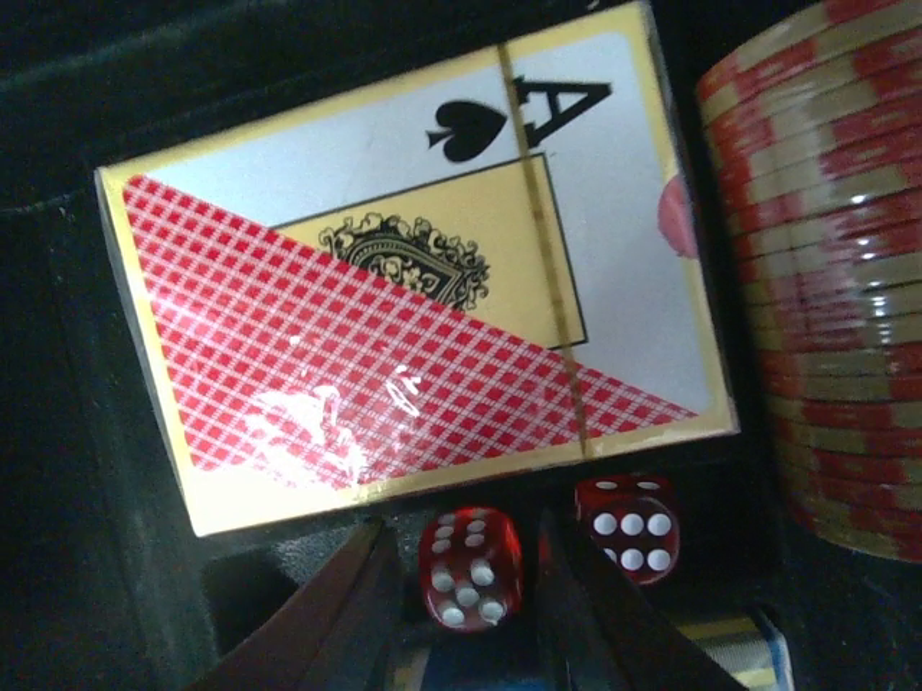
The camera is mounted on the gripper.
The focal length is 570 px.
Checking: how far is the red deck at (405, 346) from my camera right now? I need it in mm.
about 87mm
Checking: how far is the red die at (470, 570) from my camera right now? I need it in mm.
about 89mm
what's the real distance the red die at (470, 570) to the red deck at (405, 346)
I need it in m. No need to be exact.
about 0.04m
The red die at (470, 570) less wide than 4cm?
yes
